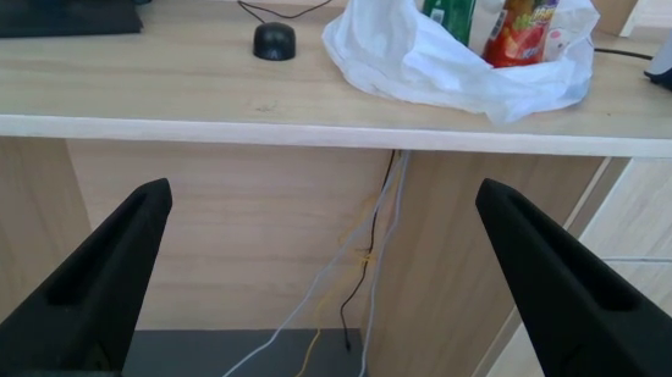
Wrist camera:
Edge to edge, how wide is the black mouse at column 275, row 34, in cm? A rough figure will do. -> About 5 cm
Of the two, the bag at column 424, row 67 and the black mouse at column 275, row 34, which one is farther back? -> The black mouse
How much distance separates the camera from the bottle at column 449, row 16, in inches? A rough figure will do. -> About 18 in
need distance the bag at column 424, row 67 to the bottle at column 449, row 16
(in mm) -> About 187 mm
